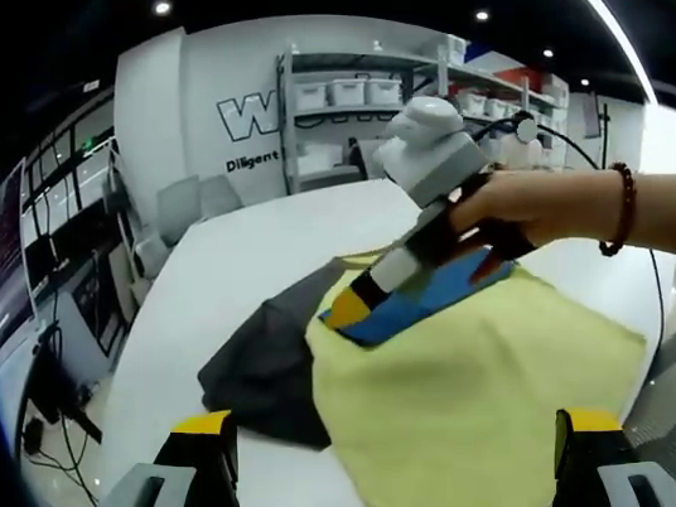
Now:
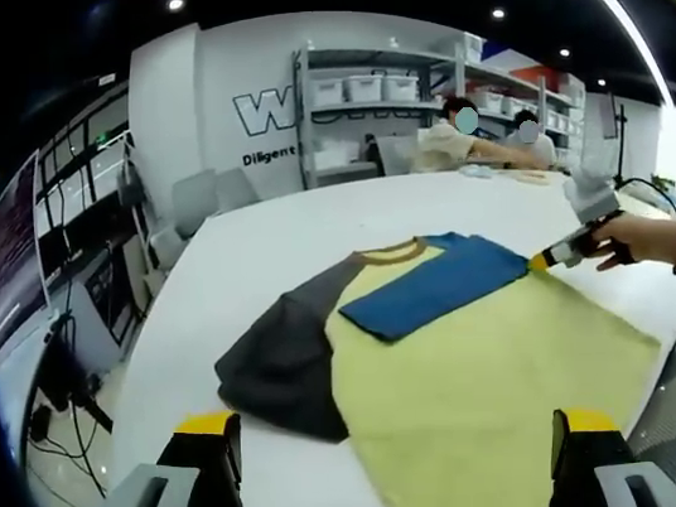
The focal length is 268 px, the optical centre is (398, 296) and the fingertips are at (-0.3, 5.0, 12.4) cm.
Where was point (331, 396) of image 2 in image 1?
[312, 403]
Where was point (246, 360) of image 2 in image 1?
[229, 368]
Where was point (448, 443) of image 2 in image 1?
[432, 448]
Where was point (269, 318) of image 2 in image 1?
[250, 326]
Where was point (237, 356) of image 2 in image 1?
[220, 365]
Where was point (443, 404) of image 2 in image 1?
[425, 409]
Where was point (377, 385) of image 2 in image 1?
[358, 391]
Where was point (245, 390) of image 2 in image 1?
[228, 399]
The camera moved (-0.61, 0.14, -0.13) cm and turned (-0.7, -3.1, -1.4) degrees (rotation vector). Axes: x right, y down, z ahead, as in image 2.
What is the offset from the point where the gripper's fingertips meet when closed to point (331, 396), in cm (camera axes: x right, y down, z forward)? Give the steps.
Match in image 1: (312, 403)
Lens distortion: small
Without the rotation = (312, 403) rotated by (0.7, 3.1, 1.4) degrees = (326, 396)
Disparity in x = 326 - 331 = -5 px, too small to triangulate
Estimated depth ≈ 21.7 cm
Right of the camera ≈ -5.8 cm
Down from the camera ≈ 8.7 cm
Offset = (right, down, depth) - fingertips = (-5.8, 8.7, 21.7) - (-0.3, 5.0, 12.4) = (-5.5, 3.7, 9.3) cm
Would the fingertips close on that exact spot? no
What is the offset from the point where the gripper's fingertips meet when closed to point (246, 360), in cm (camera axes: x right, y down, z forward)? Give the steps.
Match in image 1: (229, 368)
Lens distortion: too large to triangulate
Estimated depth ≈ 23.0 cm
Right of the camera ≈ -15.1 cm
Down from the camera ≈ 6.3 cm
Offset = (right, down, depth) - fingertips = (-15.1, 6.3, 23.0) - (-0.3, 5.0, 12.4) = (-14.8, 1.3, 10.6) cm
Would the fingertips close on that exact spot? no
